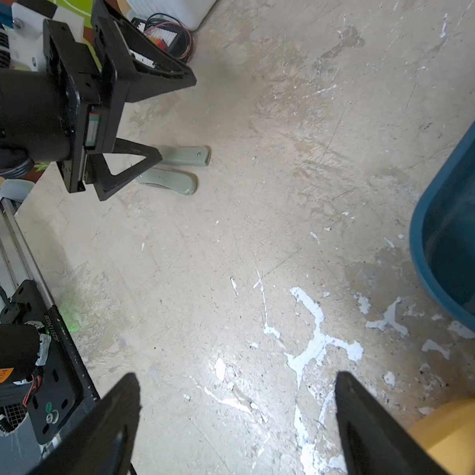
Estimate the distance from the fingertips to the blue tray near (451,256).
Around 19.1 cm to the blue tray near (451,256).
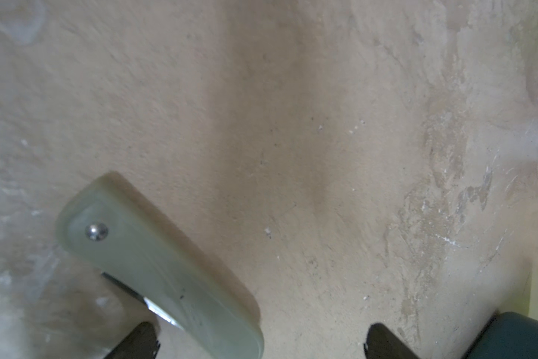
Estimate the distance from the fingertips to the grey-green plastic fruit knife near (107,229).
Around 6.5 cm to the grey-green plastic fruit knife near (107,229).
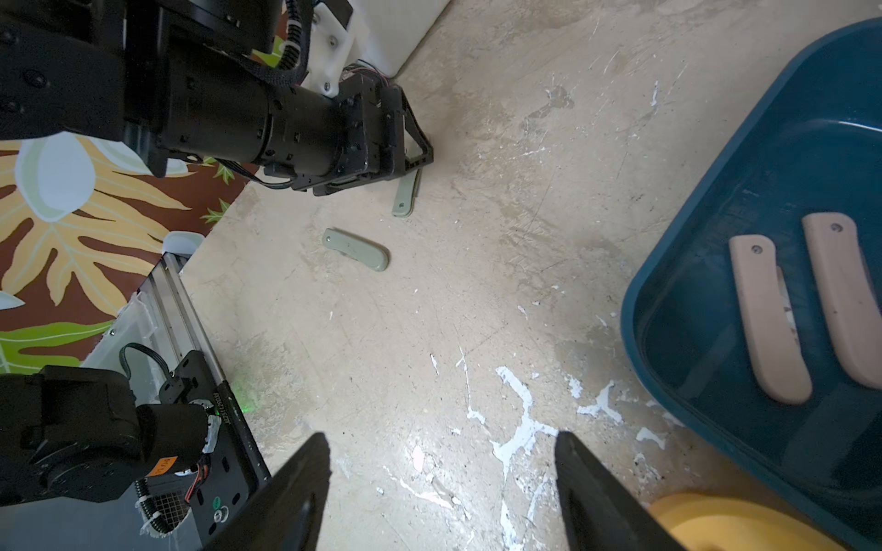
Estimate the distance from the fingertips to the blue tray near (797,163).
Around 30.5 cm to the blue tray near (797,163).
